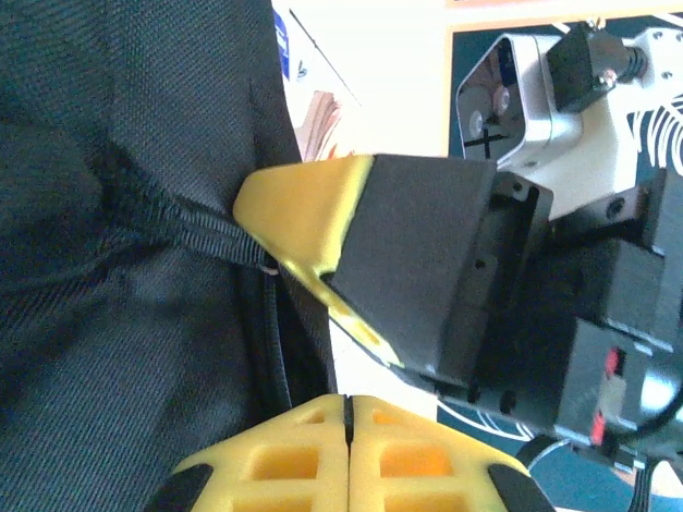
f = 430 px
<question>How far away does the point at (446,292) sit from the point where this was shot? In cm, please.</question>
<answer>Approximately 11.0 centimeters.</answer>
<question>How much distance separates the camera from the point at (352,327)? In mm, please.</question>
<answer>Approximately 131 millimeters.</answer>
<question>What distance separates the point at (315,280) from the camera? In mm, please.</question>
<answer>Approximately 114 millimeters.</answer>
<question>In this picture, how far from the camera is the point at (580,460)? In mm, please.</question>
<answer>Approximately 564 millimeters.</answer>
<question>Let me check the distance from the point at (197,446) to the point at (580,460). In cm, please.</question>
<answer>Approximately 61.6 centimeters.</answer>
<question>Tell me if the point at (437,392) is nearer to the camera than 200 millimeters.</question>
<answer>Yes.</answer>
